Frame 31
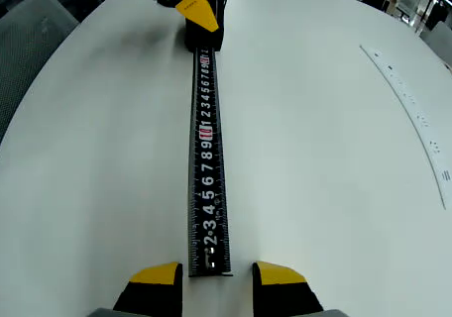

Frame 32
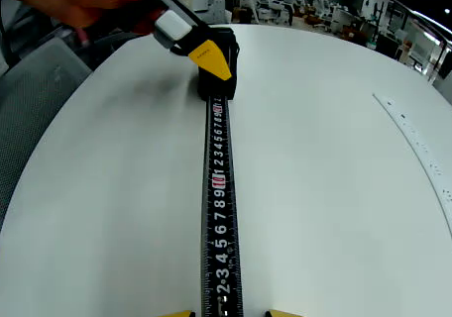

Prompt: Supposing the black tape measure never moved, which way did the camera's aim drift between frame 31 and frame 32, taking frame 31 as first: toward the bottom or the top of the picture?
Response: the top

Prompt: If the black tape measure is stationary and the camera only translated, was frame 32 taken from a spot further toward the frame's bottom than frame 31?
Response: no

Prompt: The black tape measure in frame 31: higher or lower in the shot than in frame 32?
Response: higher

